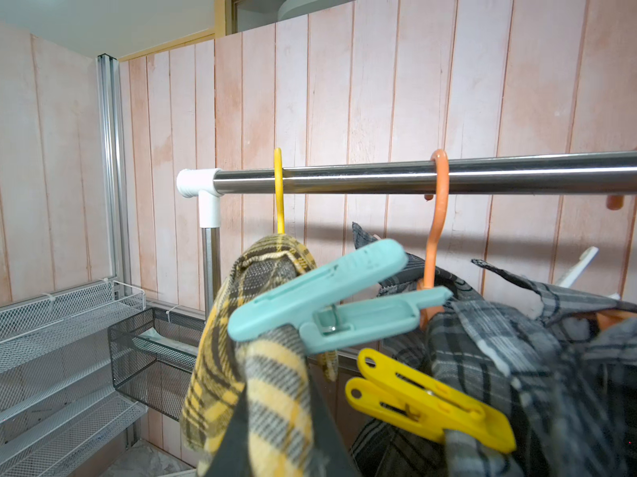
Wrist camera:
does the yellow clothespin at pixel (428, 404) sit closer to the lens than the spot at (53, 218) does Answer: Yep
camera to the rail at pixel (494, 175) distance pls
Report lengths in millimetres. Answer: 191 mm
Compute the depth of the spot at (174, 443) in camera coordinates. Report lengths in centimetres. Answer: 65.4 cm
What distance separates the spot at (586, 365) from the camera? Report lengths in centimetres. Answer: 12.2 cm
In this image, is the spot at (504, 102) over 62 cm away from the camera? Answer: Nope
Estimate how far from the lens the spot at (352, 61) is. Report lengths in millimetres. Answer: 469 mm
